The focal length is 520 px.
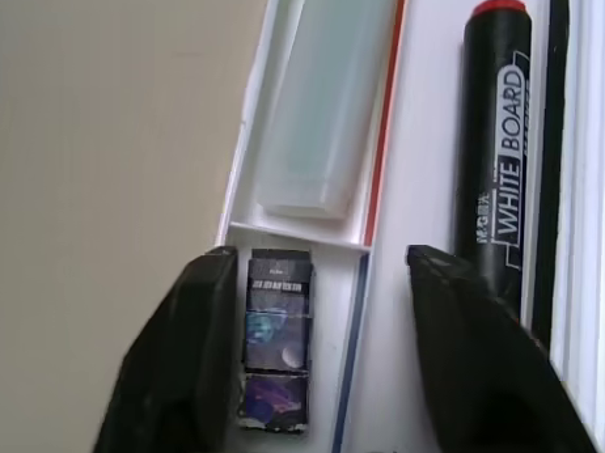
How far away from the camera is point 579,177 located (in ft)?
0.452

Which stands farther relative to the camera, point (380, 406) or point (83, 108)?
point (83, 108)

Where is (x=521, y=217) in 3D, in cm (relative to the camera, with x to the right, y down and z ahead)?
(5.6, -0.2, 13.3)

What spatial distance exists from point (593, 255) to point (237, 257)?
0.088 metres

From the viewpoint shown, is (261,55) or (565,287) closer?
(565,287)

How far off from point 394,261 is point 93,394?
0.087 metres

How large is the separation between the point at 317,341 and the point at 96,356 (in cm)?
5.9

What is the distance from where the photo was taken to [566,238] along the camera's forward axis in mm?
135

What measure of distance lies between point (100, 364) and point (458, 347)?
3.63 inches

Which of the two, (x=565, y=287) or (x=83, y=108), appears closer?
(x=565, y=287)

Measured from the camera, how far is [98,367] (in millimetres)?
133

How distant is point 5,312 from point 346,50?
11.7 centimetres

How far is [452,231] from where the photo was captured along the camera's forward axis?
0.142m

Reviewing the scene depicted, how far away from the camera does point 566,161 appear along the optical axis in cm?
14.1

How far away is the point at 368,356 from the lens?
0.135 meters

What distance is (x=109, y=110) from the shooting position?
0.504 feet

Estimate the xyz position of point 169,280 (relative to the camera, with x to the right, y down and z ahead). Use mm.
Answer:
(-37, 15, 141)

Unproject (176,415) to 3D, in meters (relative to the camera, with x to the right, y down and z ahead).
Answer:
(-0.018, 0.027, 0.074)

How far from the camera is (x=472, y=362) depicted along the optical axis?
8.7 centimetres

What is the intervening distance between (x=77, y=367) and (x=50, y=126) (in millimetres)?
71

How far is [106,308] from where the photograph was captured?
0.451 feet
